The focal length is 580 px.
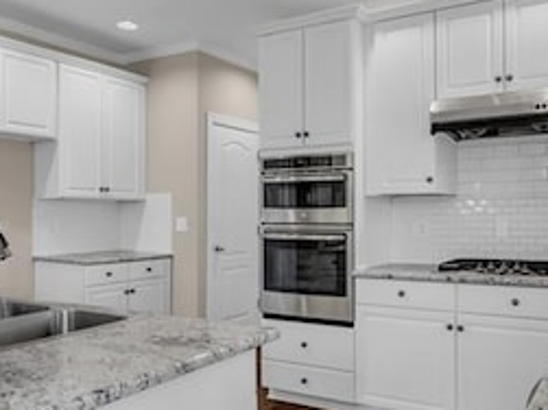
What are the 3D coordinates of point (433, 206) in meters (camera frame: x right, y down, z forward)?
(1.03, 0.01, 3.68)

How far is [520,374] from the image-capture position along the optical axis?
9.45 ft

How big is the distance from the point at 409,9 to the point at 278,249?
5.58 ft

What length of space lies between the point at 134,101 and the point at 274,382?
2808 mm

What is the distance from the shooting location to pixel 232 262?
5.31m

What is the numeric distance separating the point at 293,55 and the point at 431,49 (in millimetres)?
897

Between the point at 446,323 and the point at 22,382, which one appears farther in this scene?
the point at 446,323

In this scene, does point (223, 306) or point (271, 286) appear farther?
point (223, 306)

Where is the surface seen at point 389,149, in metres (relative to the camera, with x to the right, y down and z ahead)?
(0.72, -0.34, 3.53)

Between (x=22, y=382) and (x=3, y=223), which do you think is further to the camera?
(x=3, y=223)

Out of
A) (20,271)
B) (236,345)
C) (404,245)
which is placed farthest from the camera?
(20,271)

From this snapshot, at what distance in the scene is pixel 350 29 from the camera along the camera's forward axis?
3.58m

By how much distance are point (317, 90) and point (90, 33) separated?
7.58ft

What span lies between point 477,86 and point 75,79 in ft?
10.2

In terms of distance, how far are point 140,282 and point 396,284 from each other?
7.83 ft

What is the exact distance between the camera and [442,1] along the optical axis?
10.8 ft

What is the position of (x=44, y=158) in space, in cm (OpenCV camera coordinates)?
(-182, -37, 467)

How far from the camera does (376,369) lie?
335cm

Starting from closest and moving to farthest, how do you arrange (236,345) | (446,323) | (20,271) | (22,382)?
(22,382) → (236,345) → (446,323) → (20,271)

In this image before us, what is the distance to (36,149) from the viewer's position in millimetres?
4731

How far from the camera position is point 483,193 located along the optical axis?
352cm

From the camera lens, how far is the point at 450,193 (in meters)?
3.55

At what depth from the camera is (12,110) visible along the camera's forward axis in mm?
4196
